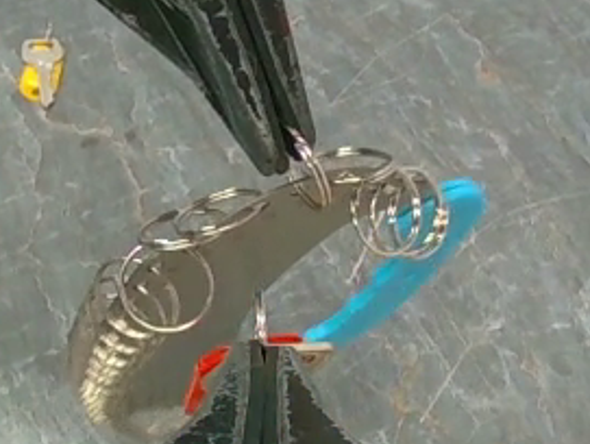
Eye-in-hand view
### Is the spot at x=77, y=205 or is the spot at x=369, y=88 the farther one from the camera?
spot at x=369, y=88

### Is the camera more than 6cm away from the spot at x=247, y=355? True or false?
True.

### Which of the spot at x=210, y=88 and the spot at x=109, y=79 is at the front, depth-wise?
spot at x=210, y=88

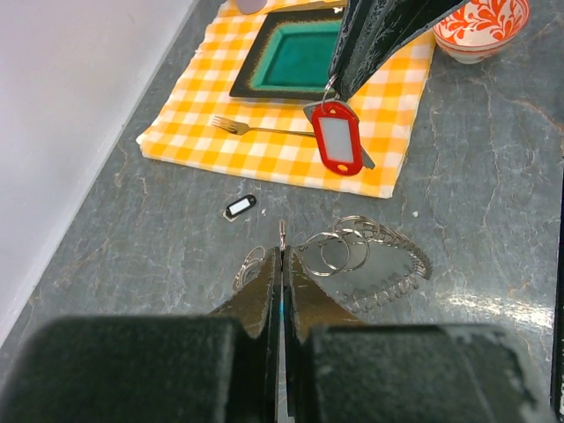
### Is the spot at x=271, y=111 or is the spot at x=546, y=300 the farther one from the camera?
spot at x=271, y=111

### Is the camera more than 20cm away from the spot at x=167, y=280? True or false?
True.

### Which of the spot at x=63, y=175 and the spot at x=413, y=193 is at the front, depth-wise?
spot at x=413, y=193

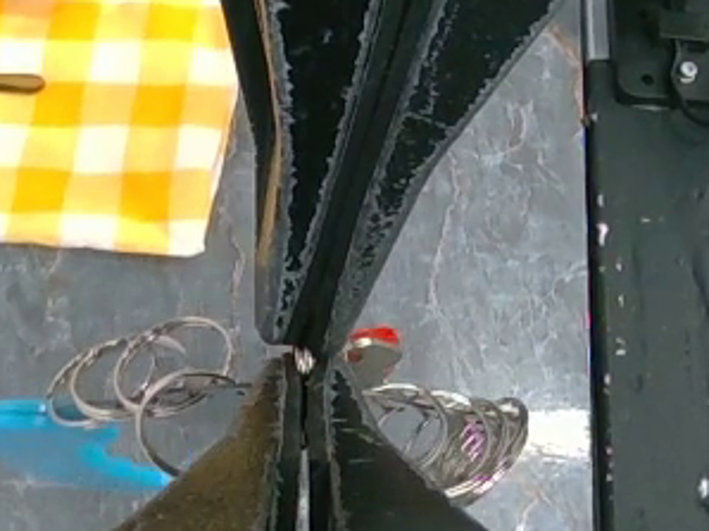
### Is the spot at x=193, y=334 or is the spot at x=419, y=75 the farther one from the camera?
spot at x=193, y=334

### Is the camera more than 5cm away from the spot at x=298, y=148? True or false?
True.

### Which of the spot at x=417, y=220 and the spot at x=448, y=125 is at the front, depth-wise?
spot at x=448, y=125

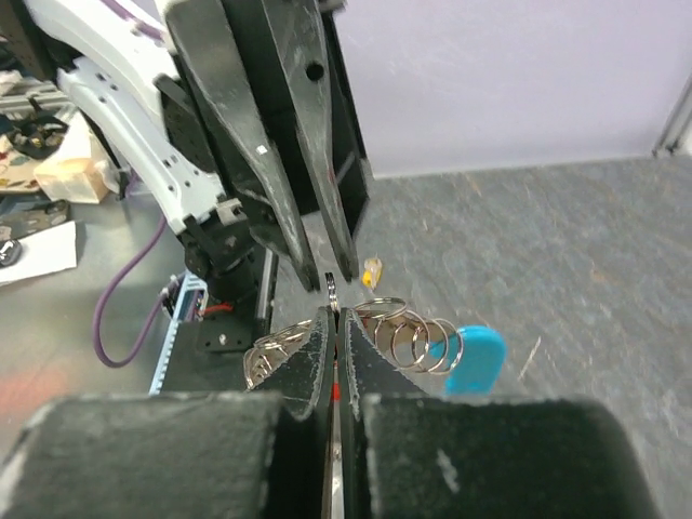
### Is the spot at x=283, y=23 or is the spot at x=170, y=101 the farther one from the camera?
spot at x=170, y=101

### Is the camera more than 30cm away from the spot at x=256, y=199? True or false?
False.

### Which of the spot at x=338, y=350 and the spot at x=57, y=133 is at the front, depth-wise?
spot at x=338, y=350

